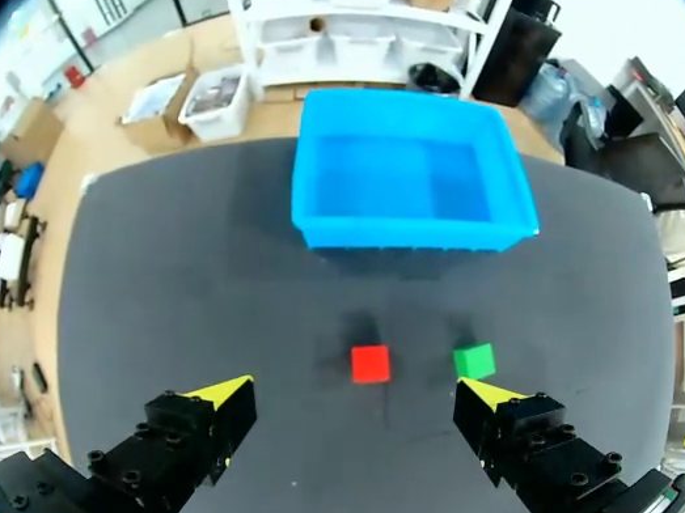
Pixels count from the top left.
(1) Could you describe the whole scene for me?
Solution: Two black gripper fingers with yellow tips reach over a dark grey table holding a red cube, a green cube and an empty blue bin. Behind the table is a cluttered room with a white shelf, storage boxes and water bottles on a light wooden floor.
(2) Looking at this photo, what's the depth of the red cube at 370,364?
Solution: 22.8 centimetres.
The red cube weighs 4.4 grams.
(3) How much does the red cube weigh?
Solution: 4.4 grams
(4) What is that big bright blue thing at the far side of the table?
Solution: It is an empty, open plastic bin with a rectangular shape.
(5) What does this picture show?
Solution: It shows a dark table with two small coloured cubes and a blue plastic bin, seen from above a pair of black and yellow gripper fingers.
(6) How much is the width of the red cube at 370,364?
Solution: 3.4 centimetres.
